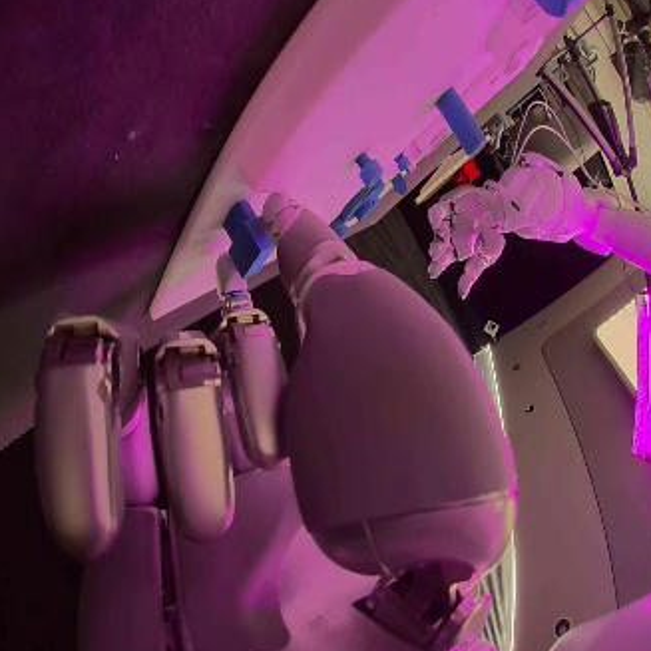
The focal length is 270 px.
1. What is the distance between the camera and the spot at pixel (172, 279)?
Maybe 135 mm.
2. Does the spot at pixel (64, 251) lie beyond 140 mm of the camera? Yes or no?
no
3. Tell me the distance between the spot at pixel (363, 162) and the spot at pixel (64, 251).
Somewhere around 143 mm.
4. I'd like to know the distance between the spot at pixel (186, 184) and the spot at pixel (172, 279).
My estimate is 61 mm.
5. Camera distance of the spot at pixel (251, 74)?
69 mm.
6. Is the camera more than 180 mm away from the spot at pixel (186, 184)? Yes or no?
no
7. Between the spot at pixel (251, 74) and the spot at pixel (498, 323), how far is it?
They're about 3566 mm apart.
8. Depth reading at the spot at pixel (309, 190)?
130 mm from the camera.
